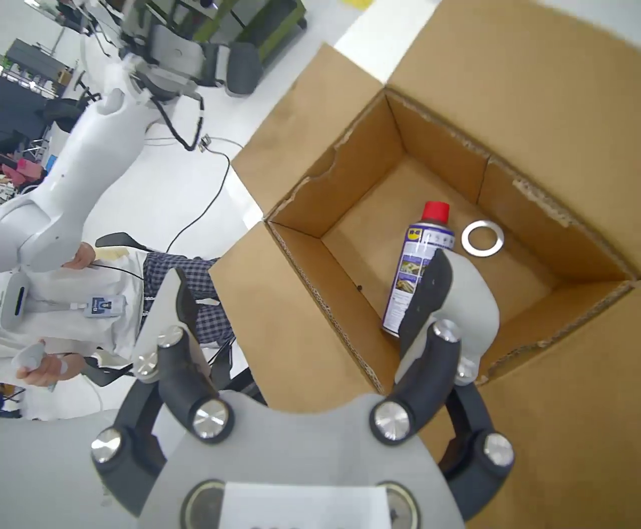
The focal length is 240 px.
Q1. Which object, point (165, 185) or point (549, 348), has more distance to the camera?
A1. point (165, 185)

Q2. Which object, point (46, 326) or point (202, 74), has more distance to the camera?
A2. point (46, 326)

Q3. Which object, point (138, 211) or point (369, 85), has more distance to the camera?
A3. point (138, 211)

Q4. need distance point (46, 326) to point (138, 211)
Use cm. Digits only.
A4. 175.2

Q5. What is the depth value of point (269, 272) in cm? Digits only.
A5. 32.6

